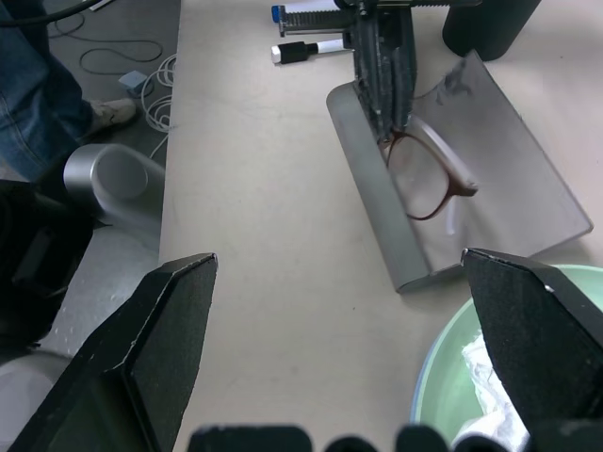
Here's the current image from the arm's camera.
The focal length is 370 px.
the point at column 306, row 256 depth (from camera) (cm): 23.2
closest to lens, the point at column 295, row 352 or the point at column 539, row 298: point at column 539, row 298
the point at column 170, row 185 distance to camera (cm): 25.4
